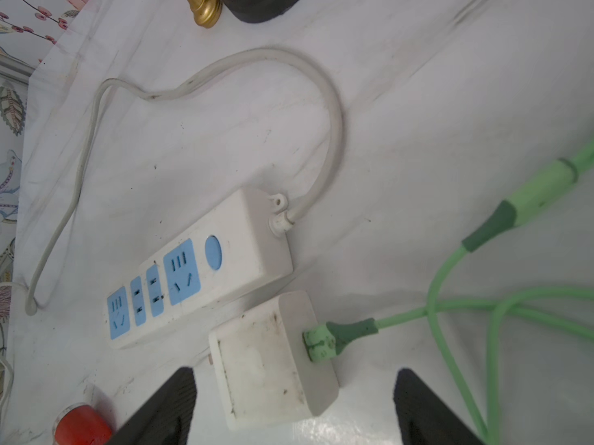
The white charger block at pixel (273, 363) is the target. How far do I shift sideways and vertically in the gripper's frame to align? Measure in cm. 1.1 centimeters left, 2.1 centimeters down.
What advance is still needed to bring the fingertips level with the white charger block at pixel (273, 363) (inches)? 1.1 inches.
